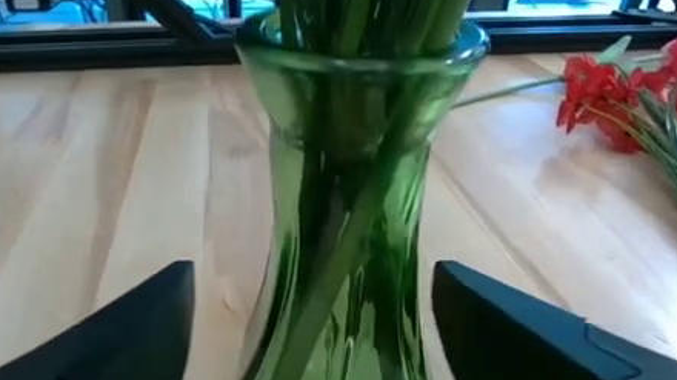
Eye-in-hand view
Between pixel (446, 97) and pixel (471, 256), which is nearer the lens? The closer one is pixel (446, 97).
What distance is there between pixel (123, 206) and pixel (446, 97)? Looks like 22.3cm.
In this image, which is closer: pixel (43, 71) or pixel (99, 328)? It looks like pixel (99, 328) is nearer.
